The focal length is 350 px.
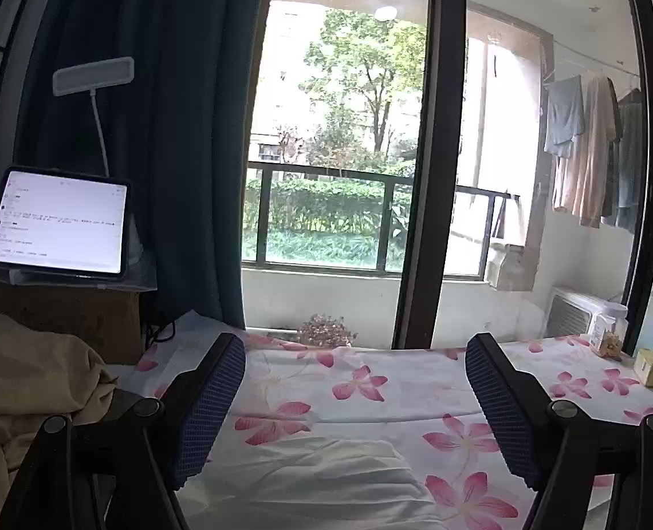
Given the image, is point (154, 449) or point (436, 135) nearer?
point (154, 449)

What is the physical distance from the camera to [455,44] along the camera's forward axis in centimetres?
61.1

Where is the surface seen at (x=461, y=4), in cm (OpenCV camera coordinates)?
(29.0, -57.8, 58.8)

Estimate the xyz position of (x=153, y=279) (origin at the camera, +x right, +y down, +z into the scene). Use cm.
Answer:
(-25.9, 2.4, 48.6)

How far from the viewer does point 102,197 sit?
481 mm

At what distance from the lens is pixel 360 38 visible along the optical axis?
665mm

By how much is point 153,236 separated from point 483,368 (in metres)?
0.590

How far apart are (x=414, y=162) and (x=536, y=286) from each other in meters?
1.912

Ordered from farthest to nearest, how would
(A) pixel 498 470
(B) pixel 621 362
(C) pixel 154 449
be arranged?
(B) pixel 621 362
(A) pixel 498 470
(C) pixel 154 449

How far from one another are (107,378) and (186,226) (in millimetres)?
301

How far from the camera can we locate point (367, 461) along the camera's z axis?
0.275m

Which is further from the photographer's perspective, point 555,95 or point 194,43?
point 555,95

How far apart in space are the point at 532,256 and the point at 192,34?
2.299 m

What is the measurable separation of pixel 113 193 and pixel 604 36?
6.729ft

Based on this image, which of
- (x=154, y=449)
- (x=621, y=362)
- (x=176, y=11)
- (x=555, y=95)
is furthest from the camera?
(x=555, y=95)

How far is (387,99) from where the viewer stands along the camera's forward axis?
0.714 m

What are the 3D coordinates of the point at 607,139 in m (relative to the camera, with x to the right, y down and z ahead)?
(1.250, -0.545, 1.139)

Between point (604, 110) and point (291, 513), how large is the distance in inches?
70.32

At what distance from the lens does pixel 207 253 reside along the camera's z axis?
56.2 centimetres

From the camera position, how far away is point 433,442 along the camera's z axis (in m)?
0.388

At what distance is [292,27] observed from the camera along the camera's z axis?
644mm

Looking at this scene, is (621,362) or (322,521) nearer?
(322,521)

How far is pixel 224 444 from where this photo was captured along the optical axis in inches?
14.01
